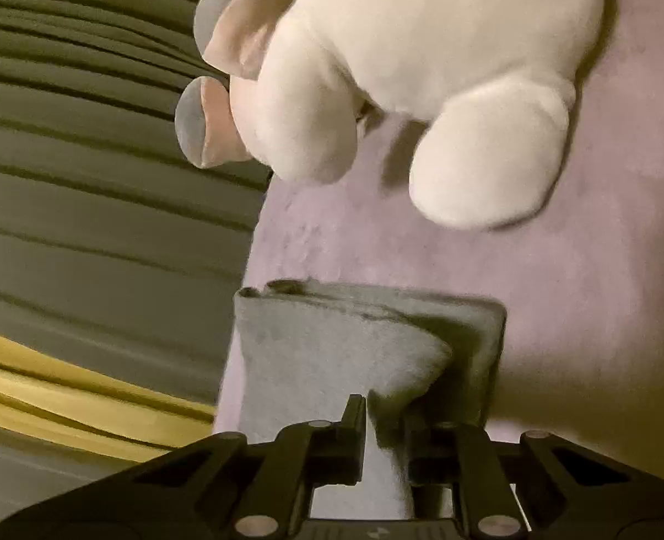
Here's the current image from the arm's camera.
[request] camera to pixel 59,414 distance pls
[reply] 92 cm
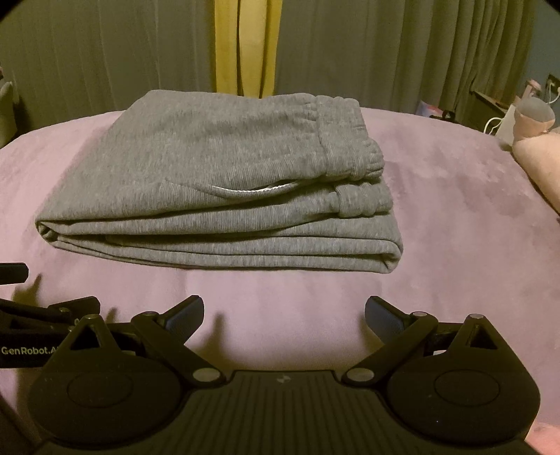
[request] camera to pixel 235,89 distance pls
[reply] 90 cm
